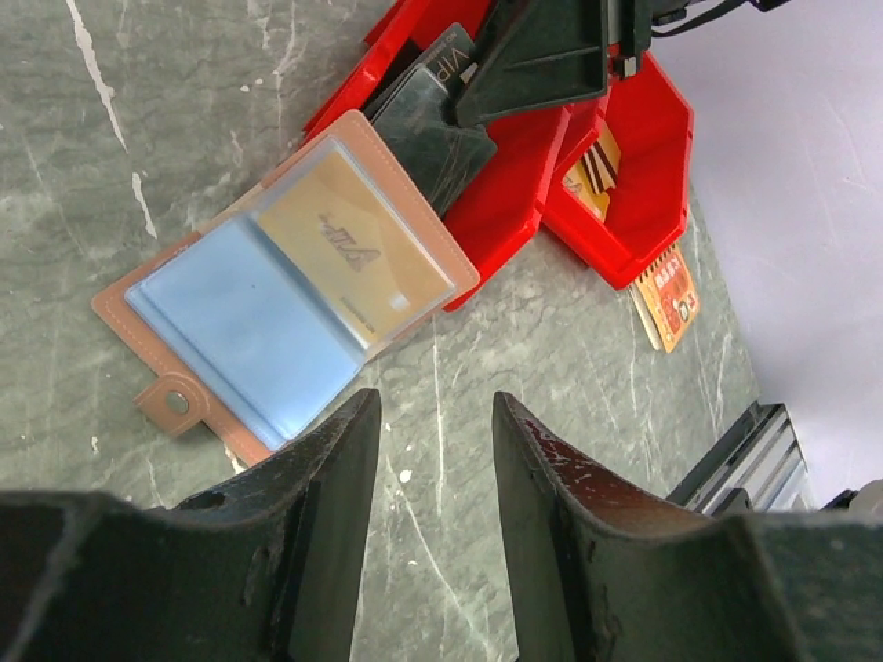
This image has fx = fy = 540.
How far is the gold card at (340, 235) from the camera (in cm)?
26.3
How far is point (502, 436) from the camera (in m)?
0.121
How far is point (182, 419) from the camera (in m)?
0.203
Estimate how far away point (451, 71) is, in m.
0.284
